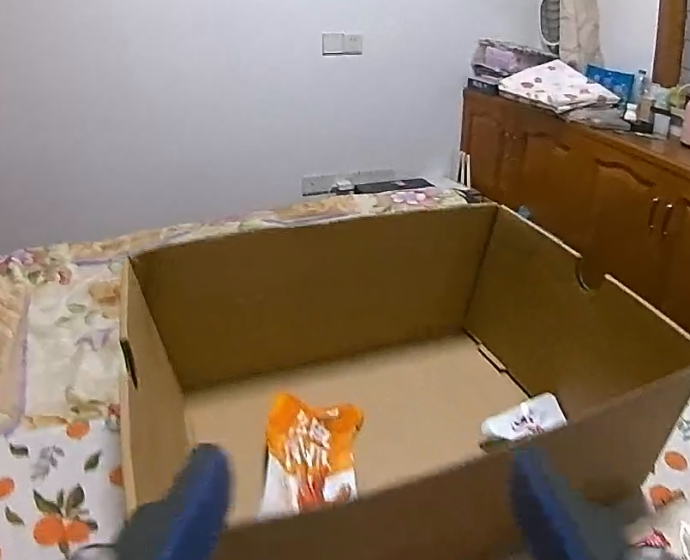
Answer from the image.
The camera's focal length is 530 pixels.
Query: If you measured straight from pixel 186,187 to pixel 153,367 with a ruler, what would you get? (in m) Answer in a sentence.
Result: The actual distance between pixel 186,187 and pixel 153,367 is close to 1.84 m.
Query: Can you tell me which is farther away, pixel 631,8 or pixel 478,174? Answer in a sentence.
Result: Of pixel 631,8 and pixel 478,174, the one sitting further away is pixel 478,174.
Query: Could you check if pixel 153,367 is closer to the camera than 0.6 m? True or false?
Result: true
